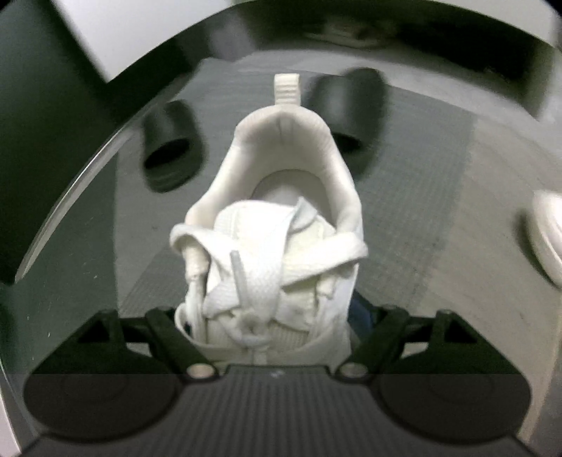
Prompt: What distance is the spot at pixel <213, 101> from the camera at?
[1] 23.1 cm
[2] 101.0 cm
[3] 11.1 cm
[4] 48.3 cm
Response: 4

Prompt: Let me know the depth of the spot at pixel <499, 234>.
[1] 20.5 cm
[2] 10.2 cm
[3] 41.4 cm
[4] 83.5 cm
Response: 1

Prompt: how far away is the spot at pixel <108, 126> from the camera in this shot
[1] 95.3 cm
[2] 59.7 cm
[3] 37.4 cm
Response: 2

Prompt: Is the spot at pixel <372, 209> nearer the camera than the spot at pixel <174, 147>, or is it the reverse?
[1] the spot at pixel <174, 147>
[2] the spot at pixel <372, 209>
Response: 2

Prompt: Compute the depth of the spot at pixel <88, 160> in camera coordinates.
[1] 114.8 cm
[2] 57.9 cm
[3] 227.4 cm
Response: 2

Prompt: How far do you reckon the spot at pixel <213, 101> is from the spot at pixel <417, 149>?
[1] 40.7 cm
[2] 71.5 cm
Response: 1

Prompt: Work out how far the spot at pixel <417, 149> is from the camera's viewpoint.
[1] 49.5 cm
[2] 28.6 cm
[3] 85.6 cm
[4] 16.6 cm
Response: 2

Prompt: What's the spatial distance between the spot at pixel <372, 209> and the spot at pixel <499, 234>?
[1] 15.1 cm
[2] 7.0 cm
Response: 1

